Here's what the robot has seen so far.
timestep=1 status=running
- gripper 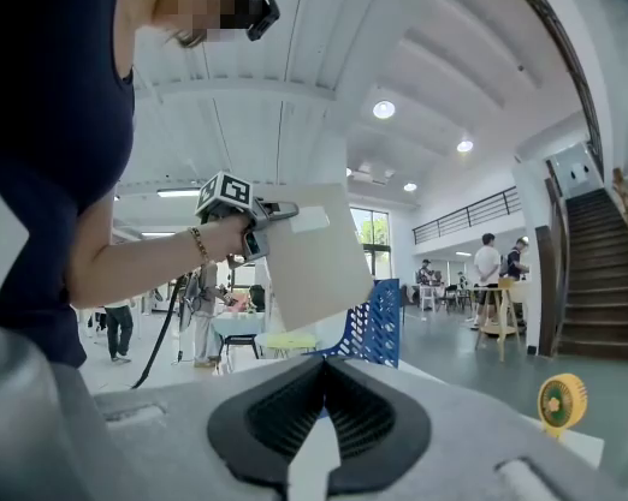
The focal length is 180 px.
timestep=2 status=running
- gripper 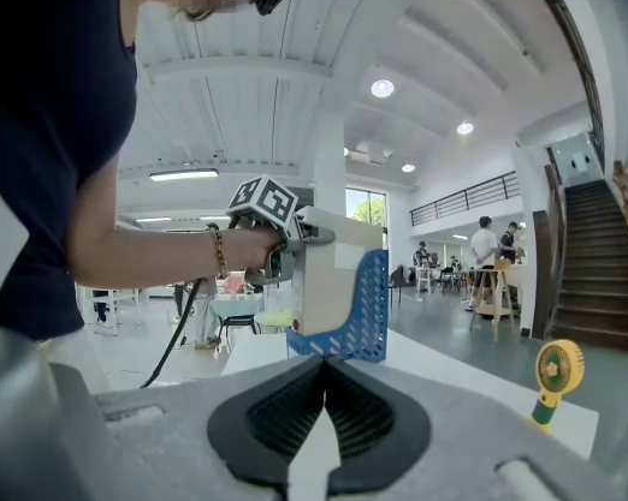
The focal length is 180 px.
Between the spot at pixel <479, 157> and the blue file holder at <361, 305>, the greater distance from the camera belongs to the spot at pixel <479, 157>.
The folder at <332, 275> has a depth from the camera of 0.37 metres.
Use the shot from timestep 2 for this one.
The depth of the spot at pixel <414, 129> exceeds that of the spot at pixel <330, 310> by 4.74 metres.
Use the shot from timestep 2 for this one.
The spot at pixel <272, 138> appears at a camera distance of 2.43 metres.
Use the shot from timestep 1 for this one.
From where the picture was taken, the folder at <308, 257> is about 0.39 metres away.
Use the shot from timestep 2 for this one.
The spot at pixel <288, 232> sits 0.28 metres from the camera.
